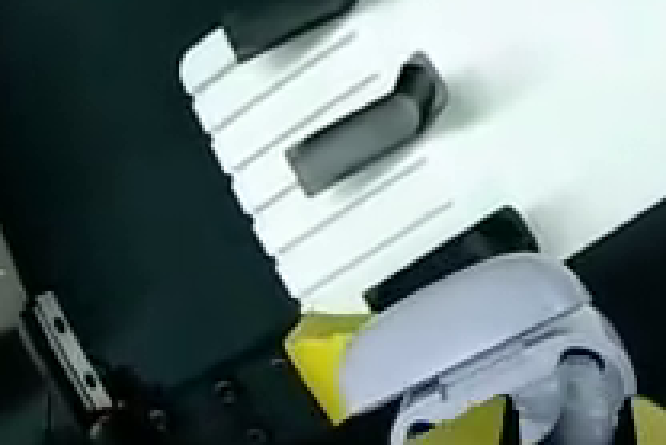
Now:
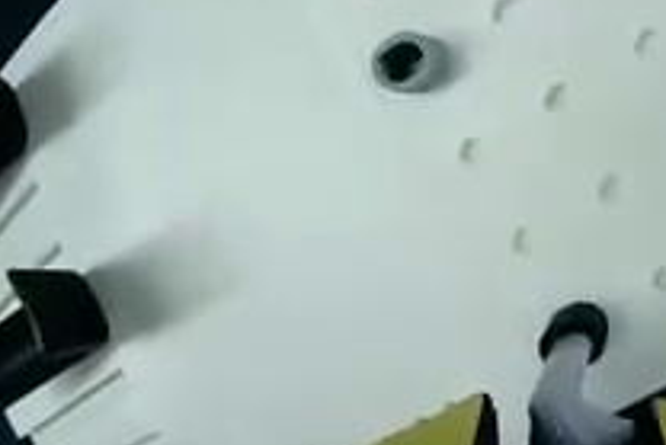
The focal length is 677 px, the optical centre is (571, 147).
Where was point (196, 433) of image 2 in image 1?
[501, 186]
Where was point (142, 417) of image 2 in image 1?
[440, 192]
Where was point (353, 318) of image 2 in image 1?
[621, 92]
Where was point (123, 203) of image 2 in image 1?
[451, 40]
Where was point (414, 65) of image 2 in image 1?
out of view
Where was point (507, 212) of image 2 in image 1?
out of view
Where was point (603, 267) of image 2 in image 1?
out of view
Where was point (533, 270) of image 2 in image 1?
out of view
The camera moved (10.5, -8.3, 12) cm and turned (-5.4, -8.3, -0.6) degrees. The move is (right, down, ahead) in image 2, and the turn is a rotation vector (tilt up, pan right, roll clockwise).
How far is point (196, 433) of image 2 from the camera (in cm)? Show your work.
Same point in image 1: (501, 186)
Lens distortion: too large to triangulate
Depth by eye ≈ 14.6 cm
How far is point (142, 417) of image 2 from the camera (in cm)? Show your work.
Same point in image 1: (440, 192)
Lens distortion: too large to triangulate
Depth by eye ≈ 14.9 cm
